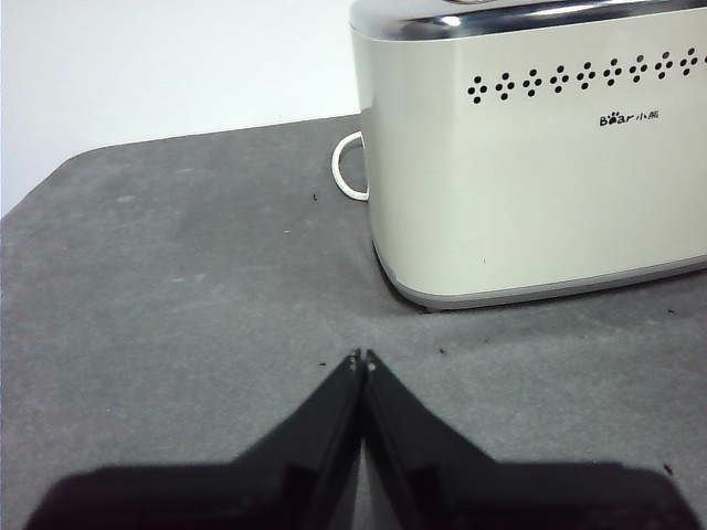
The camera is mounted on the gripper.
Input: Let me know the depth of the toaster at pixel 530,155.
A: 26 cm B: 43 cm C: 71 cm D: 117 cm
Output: A
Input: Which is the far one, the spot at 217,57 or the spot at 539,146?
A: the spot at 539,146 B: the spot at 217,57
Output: B
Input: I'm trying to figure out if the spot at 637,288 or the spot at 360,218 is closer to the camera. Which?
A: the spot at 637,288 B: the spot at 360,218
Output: A
